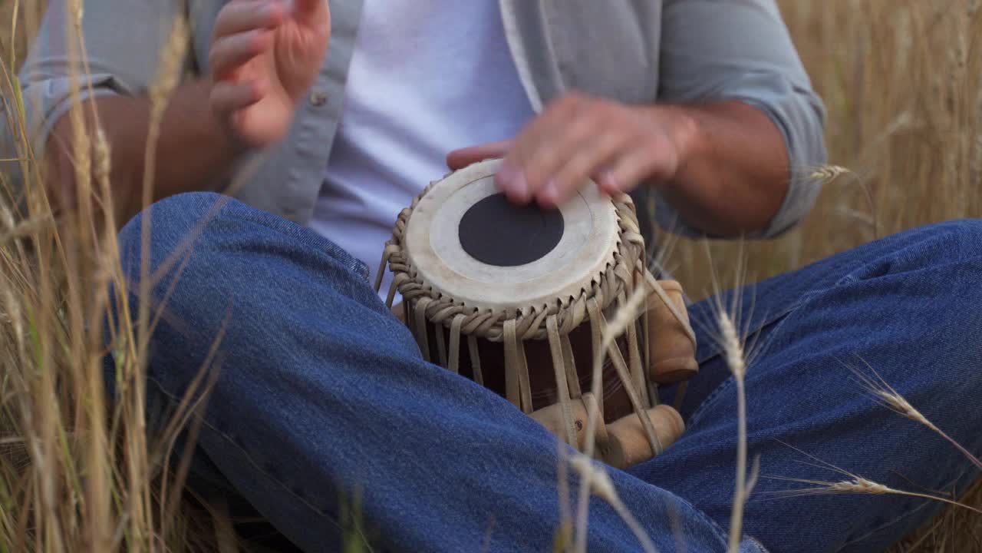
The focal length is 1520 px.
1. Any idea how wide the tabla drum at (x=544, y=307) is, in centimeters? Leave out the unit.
15.6
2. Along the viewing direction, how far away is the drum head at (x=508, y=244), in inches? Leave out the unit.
39.4
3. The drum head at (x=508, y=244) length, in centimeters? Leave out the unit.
13.9
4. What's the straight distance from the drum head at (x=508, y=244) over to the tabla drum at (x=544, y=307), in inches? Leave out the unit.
2.1
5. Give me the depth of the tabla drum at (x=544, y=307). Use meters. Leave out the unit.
0.975
